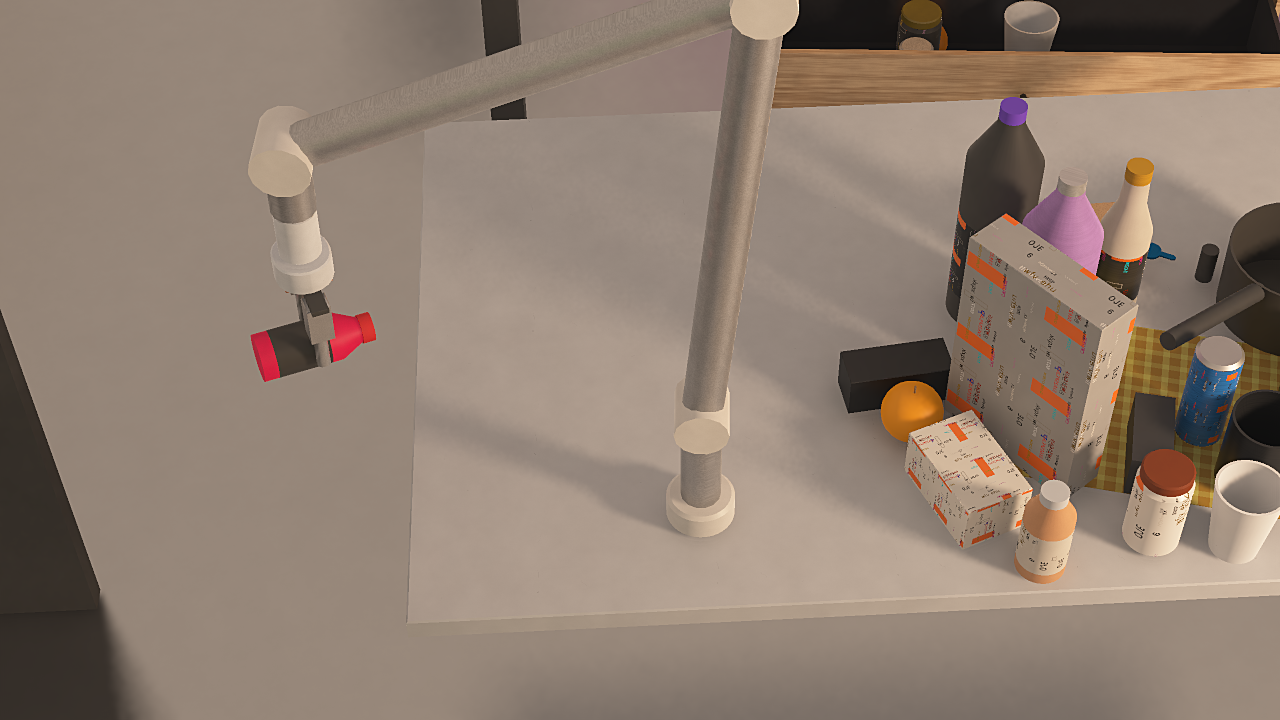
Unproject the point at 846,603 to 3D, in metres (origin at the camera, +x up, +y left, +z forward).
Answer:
(-0.258, -0.219, 2.108)

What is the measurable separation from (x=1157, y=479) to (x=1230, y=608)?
96.3 centimetres

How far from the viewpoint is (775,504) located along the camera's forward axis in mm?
2196

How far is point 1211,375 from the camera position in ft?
7.065

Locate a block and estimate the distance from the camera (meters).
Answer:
(1147, 431), 2.185 meters

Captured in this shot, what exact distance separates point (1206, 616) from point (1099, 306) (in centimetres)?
107.1

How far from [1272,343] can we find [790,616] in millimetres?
680

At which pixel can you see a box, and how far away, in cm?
(967,479), 213.4 cm

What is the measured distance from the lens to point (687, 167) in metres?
2.577

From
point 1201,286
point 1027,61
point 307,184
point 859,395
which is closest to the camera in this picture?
point 307,184

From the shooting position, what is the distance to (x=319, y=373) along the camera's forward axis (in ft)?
10.750

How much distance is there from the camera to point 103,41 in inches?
152.92

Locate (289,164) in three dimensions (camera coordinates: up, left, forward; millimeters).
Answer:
(176, 315, 1789)

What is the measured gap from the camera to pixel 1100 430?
2.142m

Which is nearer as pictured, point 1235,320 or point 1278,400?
point 1278,400

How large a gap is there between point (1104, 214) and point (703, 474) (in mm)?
645

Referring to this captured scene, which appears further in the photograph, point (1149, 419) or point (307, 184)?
point (1149, 419)

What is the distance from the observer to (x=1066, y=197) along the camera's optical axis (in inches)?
82.47

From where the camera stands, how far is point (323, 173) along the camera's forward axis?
3613 millimetres
